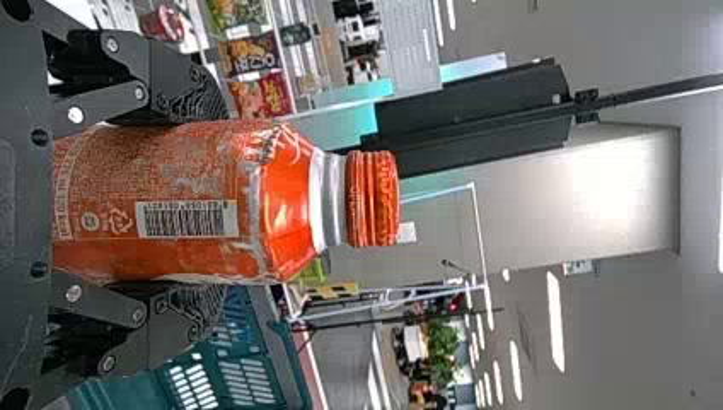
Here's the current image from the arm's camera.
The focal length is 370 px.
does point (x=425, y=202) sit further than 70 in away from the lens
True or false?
true
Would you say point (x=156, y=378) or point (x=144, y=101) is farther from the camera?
point (x=156, y=378)
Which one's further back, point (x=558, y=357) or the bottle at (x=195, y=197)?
point (x=558, y=357)
